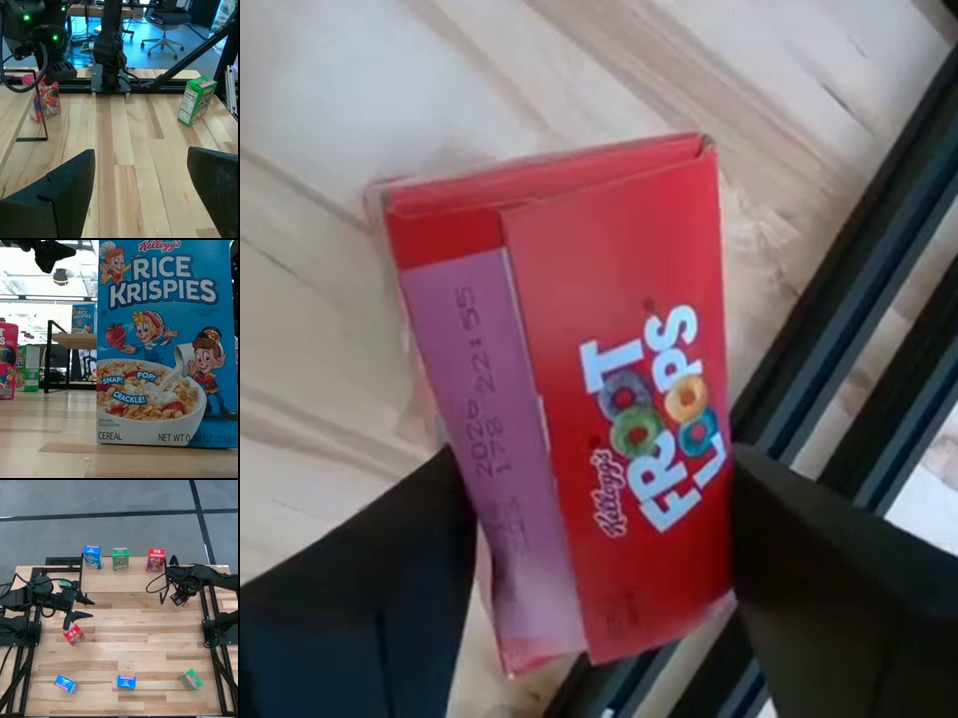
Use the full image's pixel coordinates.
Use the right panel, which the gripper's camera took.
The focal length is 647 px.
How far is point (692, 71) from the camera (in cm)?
20.5
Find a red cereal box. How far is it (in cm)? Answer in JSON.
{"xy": [576, 390], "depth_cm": 8.1}
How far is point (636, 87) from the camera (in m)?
0.201
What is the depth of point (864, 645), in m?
0.063
